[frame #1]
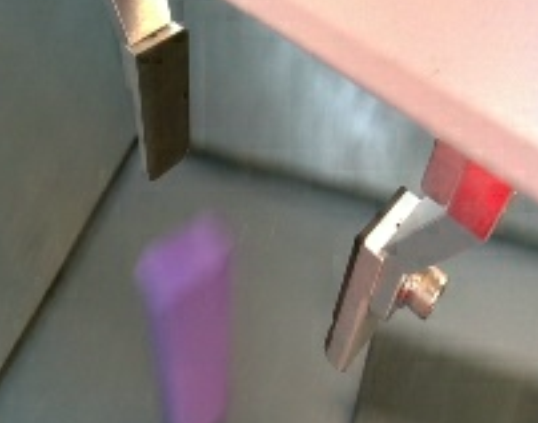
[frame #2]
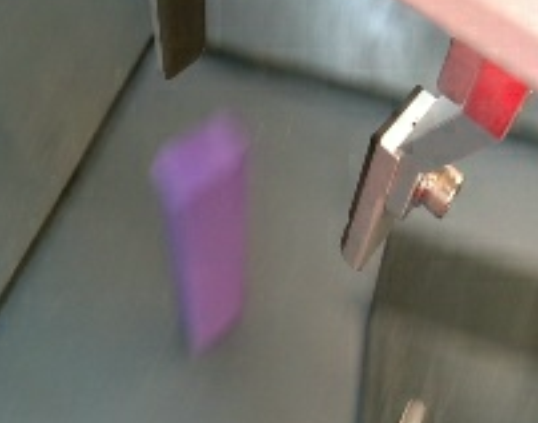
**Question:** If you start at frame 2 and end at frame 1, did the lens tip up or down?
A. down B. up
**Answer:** B.

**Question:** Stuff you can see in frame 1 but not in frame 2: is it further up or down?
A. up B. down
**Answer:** A.

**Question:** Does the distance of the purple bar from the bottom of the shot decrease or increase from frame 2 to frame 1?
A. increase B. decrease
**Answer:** B.

